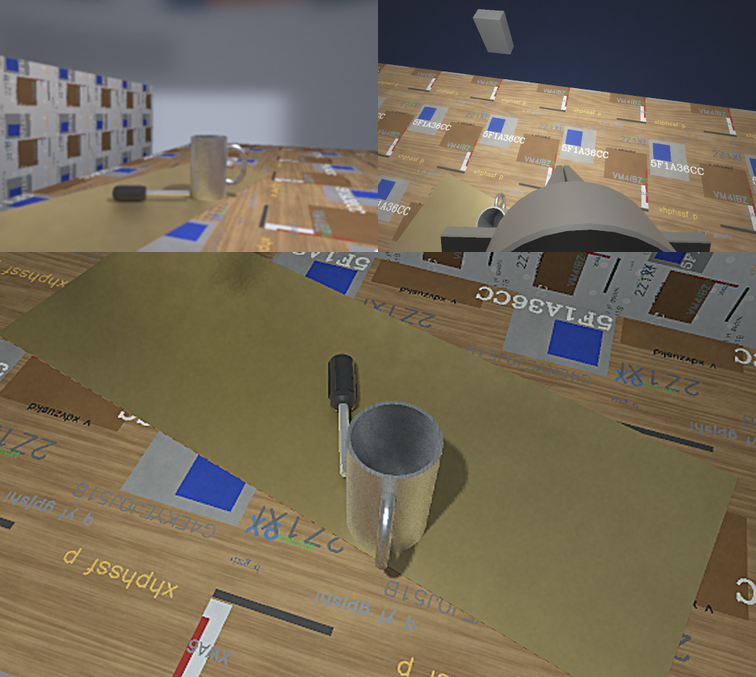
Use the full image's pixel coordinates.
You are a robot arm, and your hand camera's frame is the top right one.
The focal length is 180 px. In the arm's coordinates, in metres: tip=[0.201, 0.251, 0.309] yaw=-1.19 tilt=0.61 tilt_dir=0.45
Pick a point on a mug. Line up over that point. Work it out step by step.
Mug: pixel (493, 215)
Where the gripper would land if it went straight down: (561, 203)
Gap right in the picture ≈ -0.184 m
Gap up in the picture ≈ -0.035 m
Picture right, in the arm's axes = (cos(yaw), sin(yaw)) = (cos(-1.19), sin(-1.19)) = (0.372, -0.928)
Picture up, in the arm's axes = (-sin(yaw), cos(yaw)) = (0.928, 0.372)
Move = gap right × picture right + gap up × picture up = -0.184 × (0.372, -0.928) + (-0.035) × (0.928, 0.372) = (-0.101, 0.158) m
Target = tip + move = (0.201, 0.251) + (-0.101, 0.158) = (0.100, 0.409) m
Distance to move = √((-0.101)² + 0.158²) = 0.188 m
Lined up to begin with (within 0.02 m)? 0.188 ≥ 0.02, so no
